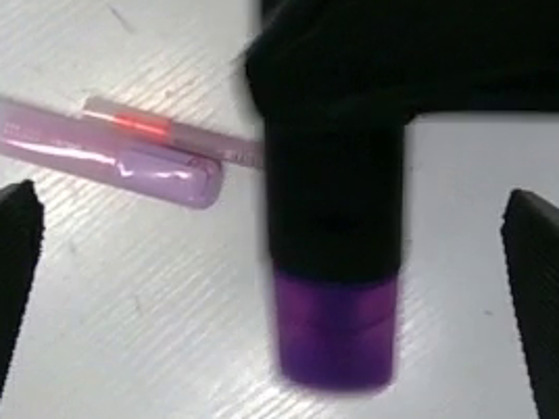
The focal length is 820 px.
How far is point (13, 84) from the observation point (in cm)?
37.5

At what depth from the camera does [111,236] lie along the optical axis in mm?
383

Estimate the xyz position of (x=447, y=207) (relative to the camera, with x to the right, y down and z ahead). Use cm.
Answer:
(7.8, -0.2, 38.2)

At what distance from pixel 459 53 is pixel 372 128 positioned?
2.2 cm

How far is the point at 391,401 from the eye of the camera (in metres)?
0.393

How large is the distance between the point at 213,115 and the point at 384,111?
0.256 m

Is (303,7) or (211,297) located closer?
(303,7)

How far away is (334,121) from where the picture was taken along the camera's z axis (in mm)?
131

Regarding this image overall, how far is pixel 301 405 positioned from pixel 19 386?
0.130m

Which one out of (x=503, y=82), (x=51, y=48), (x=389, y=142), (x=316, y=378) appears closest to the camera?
(x=503, y=82)

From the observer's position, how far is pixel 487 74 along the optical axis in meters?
0.117

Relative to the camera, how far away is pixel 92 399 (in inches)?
15.47

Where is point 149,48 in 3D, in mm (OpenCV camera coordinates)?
(-60, -74, 373)

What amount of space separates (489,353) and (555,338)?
28.0 cm

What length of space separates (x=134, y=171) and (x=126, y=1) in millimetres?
79

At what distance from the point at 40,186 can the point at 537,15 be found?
0.309 m

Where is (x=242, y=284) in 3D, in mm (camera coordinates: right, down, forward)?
(-17, 34, 386)

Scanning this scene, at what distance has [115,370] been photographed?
39.1 centimetres

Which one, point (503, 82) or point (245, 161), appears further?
point (245, 161)

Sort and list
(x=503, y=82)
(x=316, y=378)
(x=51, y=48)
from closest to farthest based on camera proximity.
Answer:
(x=503, y=82)
(x=316, y=378)
(x=51, y=48)

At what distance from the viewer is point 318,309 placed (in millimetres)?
160

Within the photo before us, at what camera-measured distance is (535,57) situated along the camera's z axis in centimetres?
11.2
